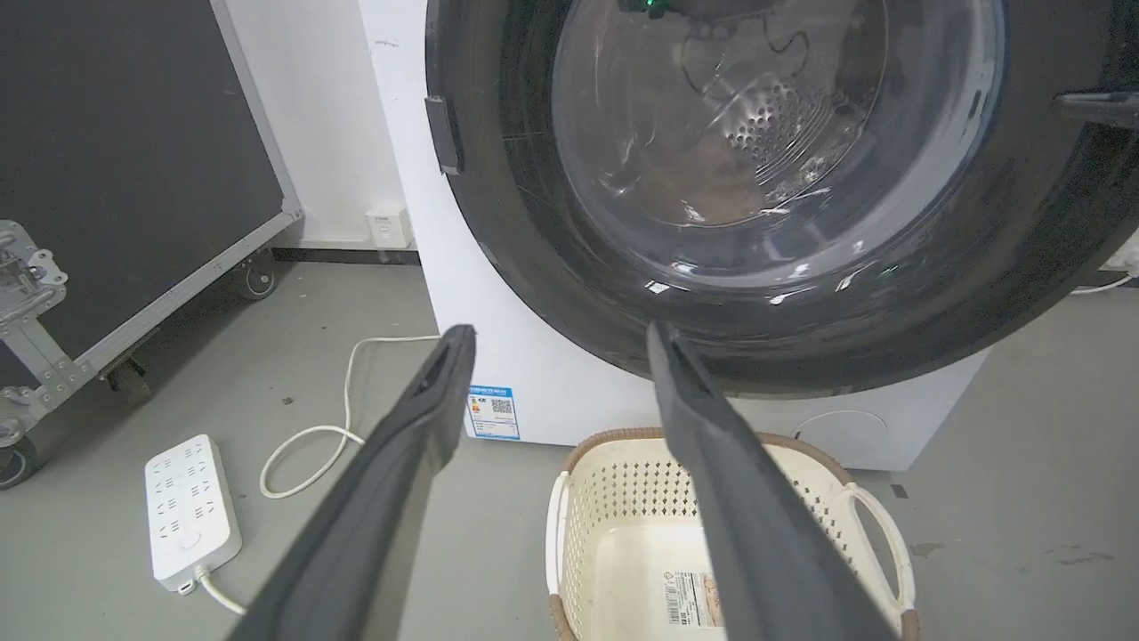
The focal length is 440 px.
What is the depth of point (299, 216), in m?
1.117
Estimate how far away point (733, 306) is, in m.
0.408
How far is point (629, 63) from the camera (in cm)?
36.5
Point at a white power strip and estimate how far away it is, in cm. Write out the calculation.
Position in the image: (196, 537)
Opposite edges: (148, 525), (231, 504)
Size in pixels = sqrt((231 - 148)^2 + (525 - 504)^2) = 86 px
Physical size ≈ 11.2 cm
Distance from the camera = focal length * physical size / size in pixels = 440 * 11.2 / 86 = 57.3 cm
